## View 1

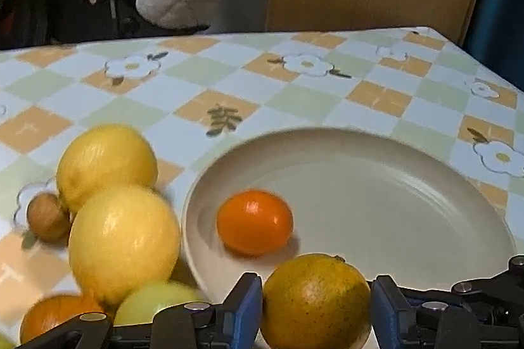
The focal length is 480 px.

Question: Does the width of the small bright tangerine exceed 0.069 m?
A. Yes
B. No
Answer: B

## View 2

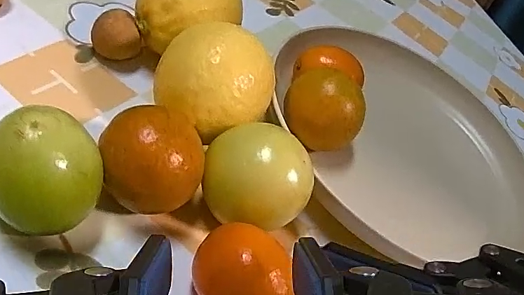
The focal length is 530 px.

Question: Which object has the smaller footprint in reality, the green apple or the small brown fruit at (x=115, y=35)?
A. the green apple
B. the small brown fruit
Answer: B

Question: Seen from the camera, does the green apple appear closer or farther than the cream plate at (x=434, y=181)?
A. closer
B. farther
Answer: A

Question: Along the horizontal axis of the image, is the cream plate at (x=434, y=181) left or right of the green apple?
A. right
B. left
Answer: A

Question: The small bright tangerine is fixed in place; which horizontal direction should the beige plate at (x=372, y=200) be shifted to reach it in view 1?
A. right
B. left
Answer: B

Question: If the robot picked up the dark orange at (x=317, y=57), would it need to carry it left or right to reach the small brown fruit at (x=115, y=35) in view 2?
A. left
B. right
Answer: A

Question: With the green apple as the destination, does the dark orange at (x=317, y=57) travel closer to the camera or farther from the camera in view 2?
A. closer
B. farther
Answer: A

